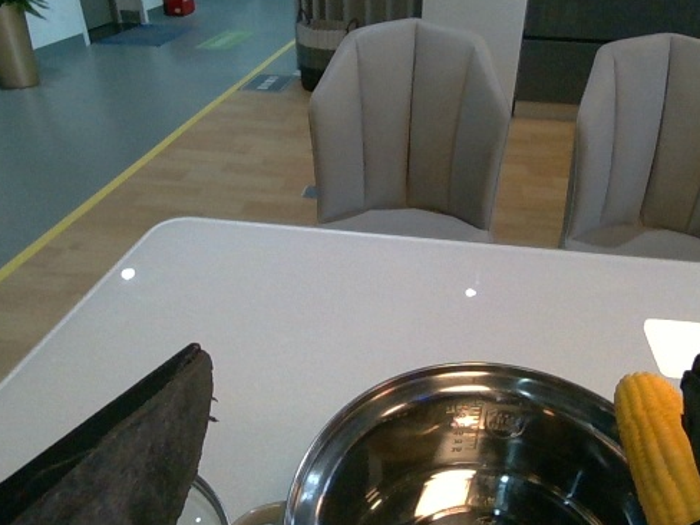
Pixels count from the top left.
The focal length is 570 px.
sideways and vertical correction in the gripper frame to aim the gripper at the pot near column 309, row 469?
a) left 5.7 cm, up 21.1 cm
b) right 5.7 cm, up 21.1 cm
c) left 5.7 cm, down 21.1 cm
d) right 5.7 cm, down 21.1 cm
c) left 5.7 cm, down 21.1 cm
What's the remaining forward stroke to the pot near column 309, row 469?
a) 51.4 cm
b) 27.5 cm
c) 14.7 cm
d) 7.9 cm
c) 14.7 cm
